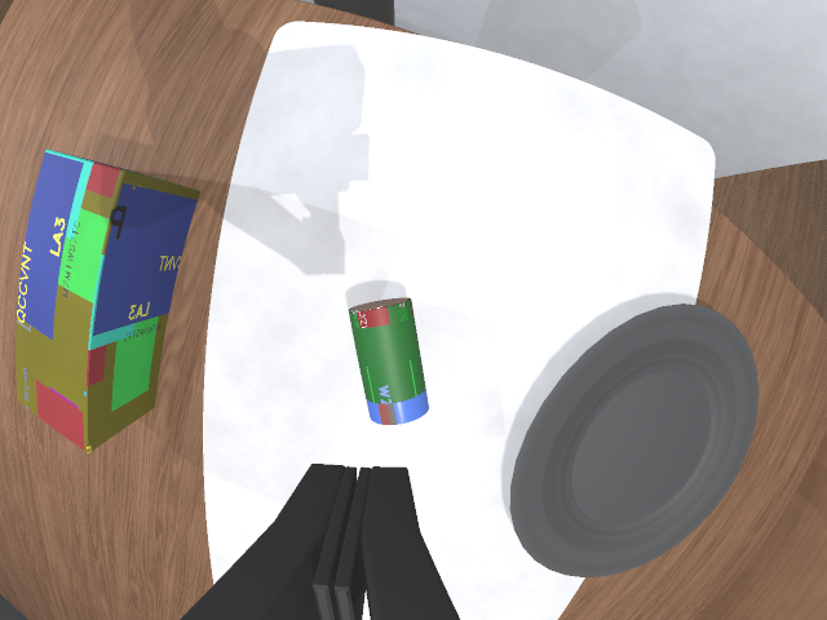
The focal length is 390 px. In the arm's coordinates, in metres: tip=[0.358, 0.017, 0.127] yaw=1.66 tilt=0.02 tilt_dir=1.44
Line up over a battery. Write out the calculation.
Battery: pixel (389, 361)
Going straight down, the gripper lands at: (383, 358)
Offset right in the image ≈ 0.003 m
Offset up in the image ≈ -0.001 m
Image right, in the arm's axes = (cos(yaw), sin(yaw)) = (cos(1.66), sin(1.66)) = (-0.089, 0.996)
Image up, in the arm's axes = (-sin(yaw), cos(yaw)) = (-0.996, -0.089)
Move = offset right × image right + offset up × image up = 0.003 × (-0.089, 0.996) + (-0.001) × (-0.996, -0.089) = (0.001, 0.003) m
New position = tip + move = (0.358, 0.017) + (0.001, 0.003) = (0.359, 0.020) m
Distance to move = √(0.001² + 0.003²) = 0.003 m
Lined up to begin with (within 0.02 m)? 0.003 < 0.02, so yes
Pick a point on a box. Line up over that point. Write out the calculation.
Box: pixel (96, 293)
Going straight down, the gripper lands at: (383, 358)
Offset right in the image ≈ -0.133 m
Offset up in the image ≈ 0.036 m
Image right, in the arm's axes = (cos(yaw), sin(yaw)) = (cos(1.66), sin(1.66)) = (-0.089, 0.996)
Image up, in the arm's axes = (-sin(yaw), cos(yaw)) = (-0.996, -0.089)
Move = offset right × image right + offset up × image up = -0.133 × (-0.089, 0.996) + 0.036 × (-0.996, -0.089) = (-0.024, -0.136) m
New position = tip + move = (0.358, 0.017) + (-0.024, -0.136) = (0.334, -0.119) m
Distance to move = √((-0.024)² + (-0.136)²) = 0.138 m
Lined up to begin with (within 0.02 m)? 0.138 ≥ 0.02, so no
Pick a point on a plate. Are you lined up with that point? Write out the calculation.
Plate: pixel (636, 442)
Going straight down, the gripper lands at: (383, 358)
Offset right in the image ≈ 0.174 m
Offset up in the image ≈ -0.073 m
Image right, in the arm's axes = (cos(yaw), sin(yaw)) = (cos(1.66), sin(1.66)) = (-0.089, 0.996)
Image up, in the arm's axes = (-sin(yaw), cos(yaw)) = (-0.996, -0.089)
Move = offset right × image right + offset up × image up = 0.174 × (-0.089, 0.996) + (-0.073) × (-0.996, -0.089) = (0.057, 0.180) m
New position = tip + move = (0.358, 0.017) + (0.057, 0.180) = (0.415, 0.197) m
Distance to move = √(0.057² + 0.180²) = 0.189 m
Lined up (within 0.02 m)? 0.189 ≥ 0.02, so no
